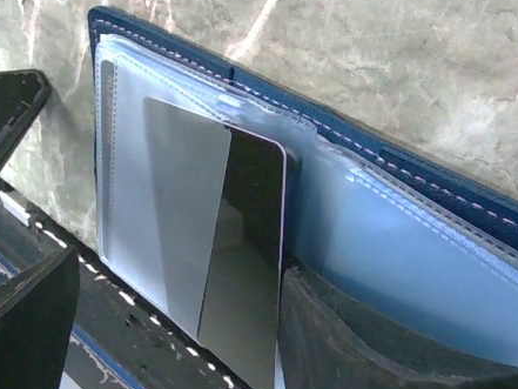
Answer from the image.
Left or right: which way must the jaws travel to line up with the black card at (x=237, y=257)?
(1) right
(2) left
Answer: (1) right
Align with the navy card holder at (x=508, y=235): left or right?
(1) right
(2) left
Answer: (1) right
